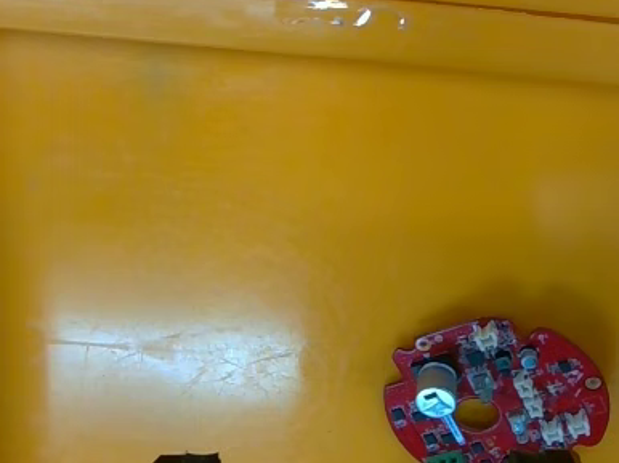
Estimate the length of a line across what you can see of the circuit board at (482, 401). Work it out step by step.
Real span: about 8.9 cm
Endpoints: (399, 440), (585, 354)
Span in the image = sqrt((585 - 399)^2 + (440 - 354)^2) = 205 px
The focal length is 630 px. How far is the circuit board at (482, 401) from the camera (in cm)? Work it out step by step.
Depth = focal length * real span / span in the image = 630 * 8.9 / 205 = 27.4 cm
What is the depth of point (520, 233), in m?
0.242
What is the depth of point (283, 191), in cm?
23.4
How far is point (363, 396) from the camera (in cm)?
26.9
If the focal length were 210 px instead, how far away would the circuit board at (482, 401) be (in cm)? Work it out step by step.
Depth = focal length * real span / span in the image = 210 * 8.9 / 205 = 9.1 cm
